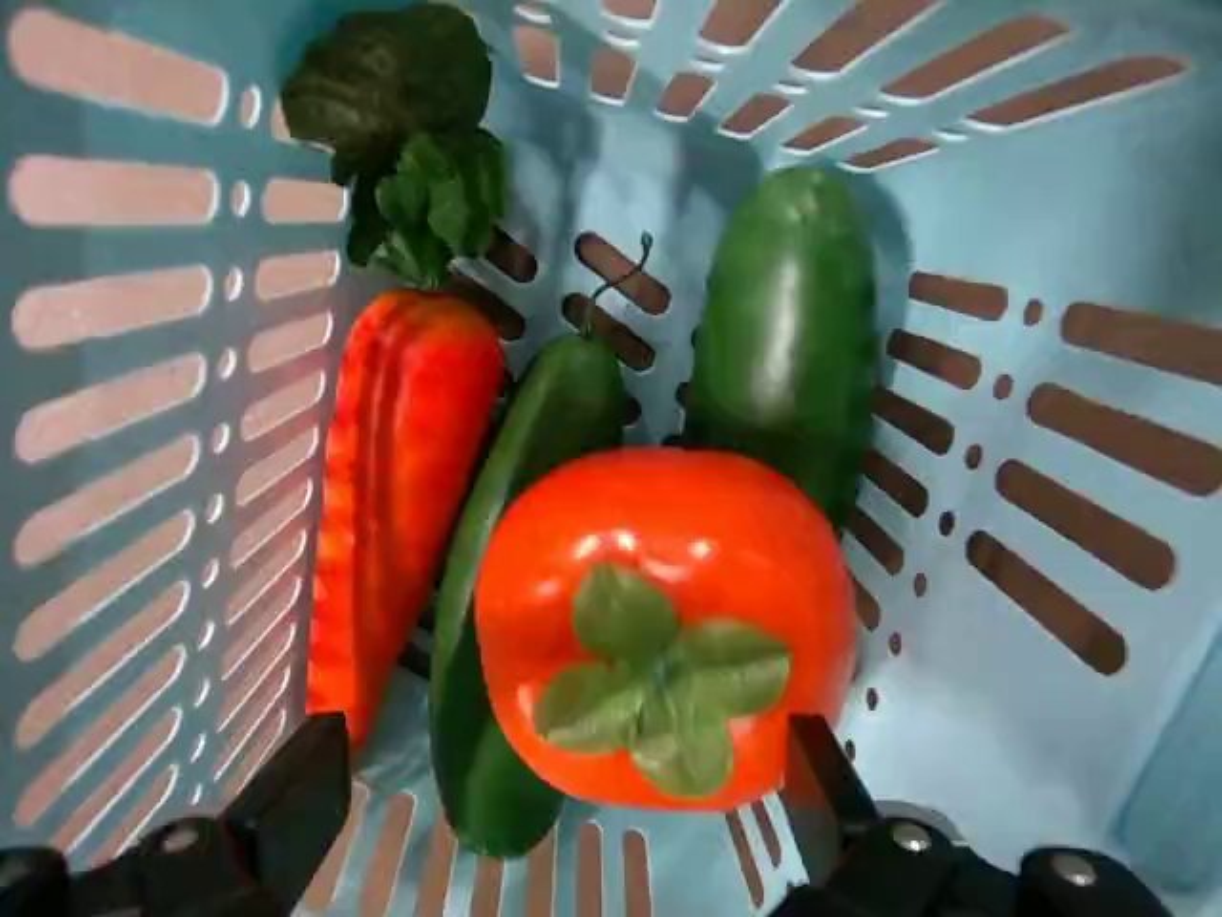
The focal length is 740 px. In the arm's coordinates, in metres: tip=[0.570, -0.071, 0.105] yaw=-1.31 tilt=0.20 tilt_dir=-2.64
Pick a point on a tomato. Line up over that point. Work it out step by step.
Tomato: at (774, 554)
Going straight down, the gripper lands at: (573, 699)
Gap right in the image ≈ 0.044 m
Gap up in the image ≈ 0.032 m
Image right, in the arm's axes = (cos(yaw), sin(yaw)) = (cos(-1.31), sin(-1.31)) = (0.258, -0.966)
Image up, in the arm's axes = (-sin(yaw), cos(yaw)) = (0.966, 0.258)
Move = gap right · image right + gap up · image up = 0.044 · (0.258, -0.966) + 0.032 · (0.966, 0.258) = (0.042, -0.034) m
New position = tip + move = (0.570, -0.071) + (0.042, -0.034) = (0.612, -0.105) m
Length of the move = √(0.042² + (-0.034)²) = 0.054 m
Lined up before the move (within 0.02 m)? 0.054 ≥ 0.02, so no
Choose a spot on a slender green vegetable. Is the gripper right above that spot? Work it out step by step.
Slender green vegetable: at (501, 767)
Going straight down, the gripper lands at: (573, 699)
Gap right in the image ≈ -0.022 m
Gap up in the image ≈ -0.043 m
Image right, in the arm's axes = (cos(yaw), sin(yaw)) = (cos(-1.31), sin(-1.31)) = (0.258, -0.966)
Image up, in the arm's axes = (-sin(yaw), cos(yaw)) = (0.966, 0.258)
Move = gap right · image right + gap up · image up = -0.022 · (0.258, -0.966) + (-0.043) · (0.966, 0.258) = (-0.047, 0.010) m
New position = tip + move = (0.570, -0.071) + (-0.047, 0.010) = (0.523, -0.061) m
Length of the move = √((-0.047)² + 0.010²) = 0.048 m
Lined up (within 0.02 m)? 0.048 ≥ 0.02, so no
